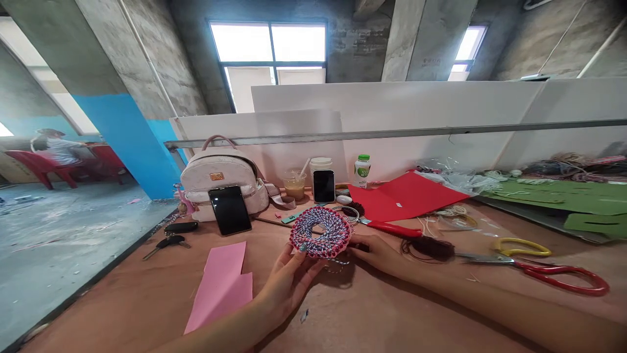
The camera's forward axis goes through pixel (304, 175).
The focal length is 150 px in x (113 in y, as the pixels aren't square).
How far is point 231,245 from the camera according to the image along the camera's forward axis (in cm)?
37.8

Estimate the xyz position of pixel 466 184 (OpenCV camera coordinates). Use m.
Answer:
(0.575, 0.040, 0.548)

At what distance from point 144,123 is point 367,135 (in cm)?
214.6

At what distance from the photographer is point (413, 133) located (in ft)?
2.051

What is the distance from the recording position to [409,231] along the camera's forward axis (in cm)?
38.7

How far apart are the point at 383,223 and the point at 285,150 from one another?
18.50 inches

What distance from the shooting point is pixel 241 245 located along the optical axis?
1.229 ft

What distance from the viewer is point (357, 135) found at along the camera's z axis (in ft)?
1.790

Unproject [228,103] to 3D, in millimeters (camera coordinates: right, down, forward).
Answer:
(-1551, -1999, 3211)

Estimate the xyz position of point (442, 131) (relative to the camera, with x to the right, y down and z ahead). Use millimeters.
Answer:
(565, -237, 628)

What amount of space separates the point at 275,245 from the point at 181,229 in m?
0.286

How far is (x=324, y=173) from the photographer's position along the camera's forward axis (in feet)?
2.577

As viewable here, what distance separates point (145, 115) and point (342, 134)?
204.8 centimetres

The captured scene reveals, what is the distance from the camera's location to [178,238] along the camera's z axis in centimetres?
40.9

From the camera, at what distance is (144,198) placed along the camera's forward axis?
2.524 metres

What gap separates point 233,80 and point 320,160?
11.698 feet

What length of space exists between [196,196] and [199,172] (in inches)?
3.31

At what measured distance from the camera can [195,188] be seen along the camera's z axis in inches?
16.09
